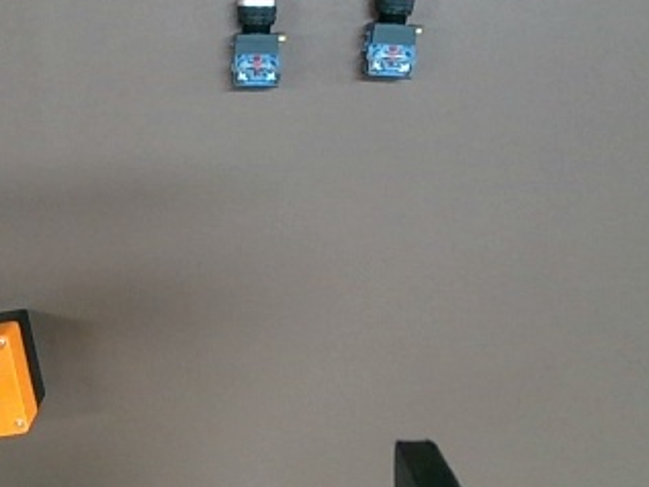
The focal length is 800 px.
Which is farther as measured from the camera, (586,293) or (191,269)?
(586,293)

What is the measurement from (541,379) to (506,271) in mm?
98

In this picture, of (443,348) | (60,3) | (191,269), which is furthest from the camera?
(443,348)

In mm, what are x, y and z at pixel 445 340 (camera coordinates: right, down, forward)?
(95, 77, 671)

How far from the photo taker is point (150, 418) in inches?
25.81

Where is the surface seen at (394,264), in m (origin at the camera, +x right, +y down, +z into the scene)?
(0.053, 0.016, 0.650)

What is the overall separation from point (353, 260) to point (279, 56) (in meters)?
0.175

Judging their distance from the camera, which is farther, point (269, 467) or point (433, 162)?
point (269, 467)

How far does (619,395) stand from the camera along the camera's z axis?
701 millimetres

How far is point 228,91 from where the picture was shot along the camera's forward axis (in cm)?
60.0

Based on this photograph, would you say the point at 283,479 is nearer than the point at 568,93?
No

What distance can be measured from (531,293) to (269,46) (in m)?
0.292

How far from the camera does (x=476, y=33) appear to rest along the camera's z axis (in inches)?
24.16

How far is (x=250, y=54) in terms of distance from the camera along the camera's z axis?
568mm

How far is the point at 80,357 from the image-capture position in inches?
25.01

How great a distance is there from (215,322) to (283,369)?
0.068 metres

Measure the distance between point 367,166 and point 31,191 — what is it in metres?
0.264

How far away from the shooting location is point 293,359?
0.658m

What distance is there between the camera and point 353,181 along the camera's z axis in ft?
2.065

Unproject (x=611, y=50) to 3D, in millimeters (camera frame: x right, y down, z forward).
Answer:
(218, -150, 630)

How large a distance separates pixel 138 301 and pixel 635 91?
422 millimetres

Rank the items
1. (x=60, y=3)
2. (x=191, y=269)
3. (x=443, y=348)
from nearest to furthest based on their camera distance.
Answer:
(x=60, y=3) → (x=191, y=269) → (x=443, y=348)

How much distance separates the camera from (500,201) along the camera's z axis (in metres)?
0.648
